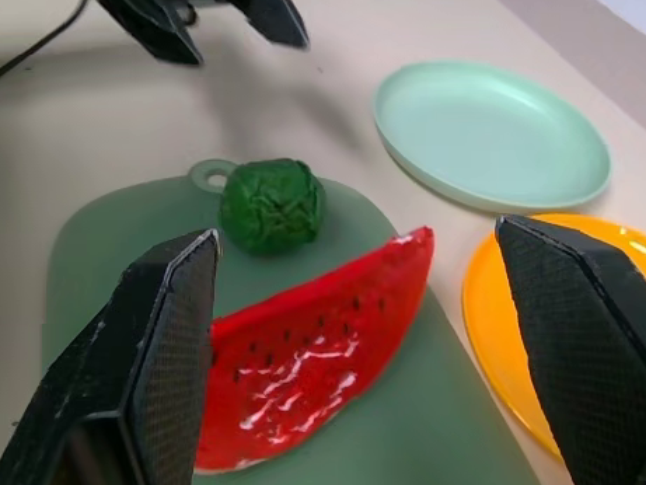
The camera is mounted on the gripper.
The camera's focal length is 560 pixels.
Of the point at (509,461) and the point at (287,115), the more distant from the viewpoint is the point at (287,115).
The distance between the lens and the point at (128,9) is 26.7 centimetres.
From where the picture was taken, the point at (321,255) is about 34.3 centimetres away.
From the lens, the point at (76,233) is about 31.9 centimetres away.
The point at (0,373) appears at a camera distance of 25.8 centimetres.
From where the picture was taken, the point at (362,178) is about 40.2 centimetres away.
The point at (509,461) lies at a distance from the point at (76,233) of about 26.3 centimetres.
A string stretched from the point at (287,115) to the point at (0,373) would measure 27.2 centimetres.
